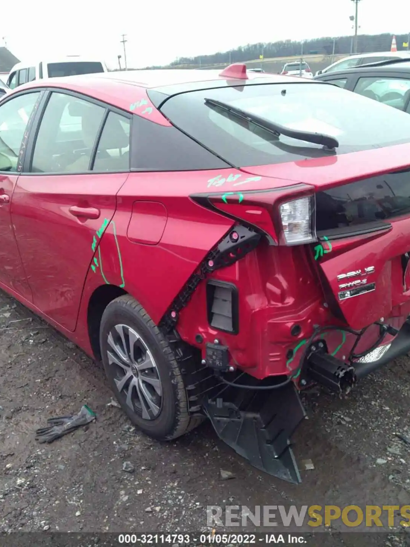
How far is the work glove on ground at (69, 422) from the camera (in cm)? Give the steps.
Edge pixels: (35, 438), (92, 410)
Real size ≈ 35.4 cm
Size in pixels = √((92 − 35)² + (438 − 410)²) = 64 px
Focal length ≈ 530 px
Distance = focal length × real size / size in pixels = 530 × 35.4 / 64 = 293.2 cm
